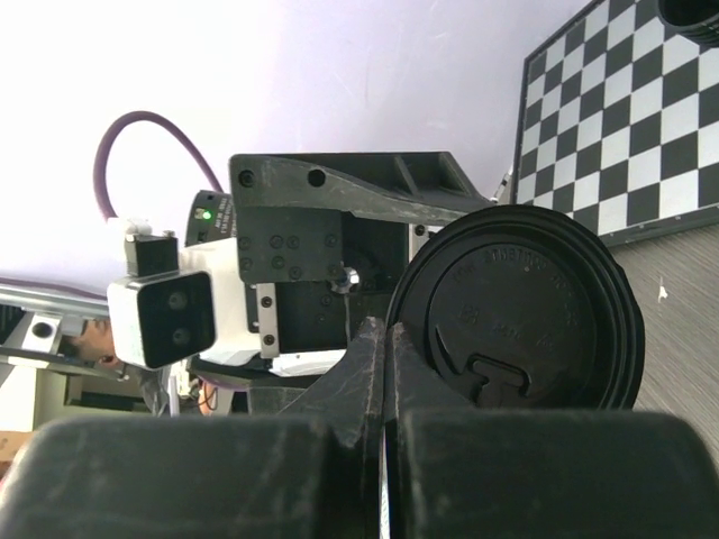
> Give the depth of the point at (689, 332) relative to the camera. [mm] Answer in a sentence.
From the viewpoint of this photo, the point at (689, 332) is 378 millimetres away.
> Give the depth of the point at (519, 352) relative to the camera. [mm] Answer in a sentence.
From the viewpoint of this photo, the point at (519, 352) is 160 millimetres away.
> Give the depth of the point at (416, 276) relative to the camera. [mm] Answer in a sentence.
From the viewpoint of this photo, the point at (416, 276) is 152 millimetres away.
> Give the depth of the point at (169, 361) relative to the camera. [mm] Answer in a sentence.
From the viewpoint of this photo, the point at (169, 361) is 234 millimetres away.
> Give the depth of the point at (610, 212) relative to the camera. [mm] Answer in a sentence.
From the viewpoint of this photo, the point at (610, 212) is 461 millimetres away.
